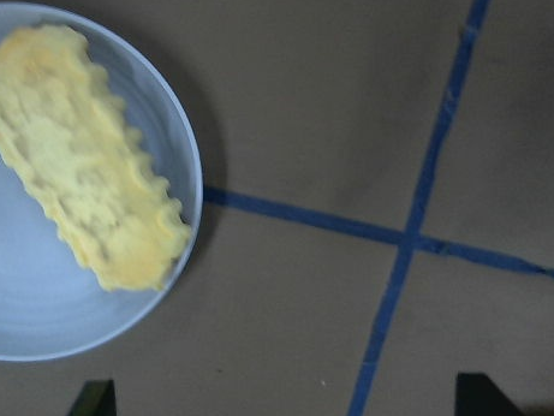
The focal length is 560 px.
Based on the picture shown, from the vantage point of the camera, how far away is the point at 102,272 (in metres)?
0.291

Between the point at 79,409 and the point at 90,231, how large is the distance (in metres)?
0.164

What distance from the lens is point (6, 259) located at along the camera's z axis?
321mm

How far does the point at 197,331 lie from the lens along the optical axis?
34.6 cm

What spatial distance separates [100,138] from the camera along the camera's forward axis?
0.888ft

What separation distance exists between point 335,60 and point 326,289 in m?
0.138

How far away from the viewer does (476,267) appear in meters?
0.359

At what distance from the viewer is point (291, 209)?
0.339m

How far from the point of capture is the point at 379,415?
369 millimetres

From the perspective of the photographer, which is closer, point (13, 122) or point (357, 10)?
point (13, 122)

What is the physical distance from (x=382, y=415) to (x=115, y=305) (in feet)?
0.606

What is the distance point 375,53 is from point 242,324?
182mm

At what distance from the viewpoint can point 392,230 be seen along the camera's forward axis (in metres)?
0.349

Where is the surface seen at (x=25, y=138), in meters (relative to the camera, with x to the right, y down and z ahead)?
(-0.126, -0.035, 0.272)

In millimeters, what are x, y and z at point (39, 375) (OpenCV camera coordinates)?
(-147, 104, 340)

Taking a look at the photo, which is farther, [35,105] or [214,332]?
[214,332]

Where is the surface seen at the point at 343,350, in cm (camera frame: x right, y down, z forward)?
(4.1, 8.9, 35.9)

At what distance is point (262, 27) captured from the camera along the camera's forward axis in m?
0.319

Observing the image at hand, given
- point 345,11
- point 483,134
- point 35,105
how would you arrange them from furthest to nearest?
1. point 483,134
2. point 345,11
3. point 35,105

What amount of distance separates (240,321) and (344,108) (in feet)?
0.472

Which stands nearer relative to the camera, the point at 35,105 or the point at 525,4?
the point at 35,105

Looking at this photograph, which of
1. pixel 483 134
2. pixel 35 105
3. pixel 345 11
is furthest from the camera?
pixel 483 134

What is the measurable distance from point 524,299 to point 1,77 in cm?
33.3
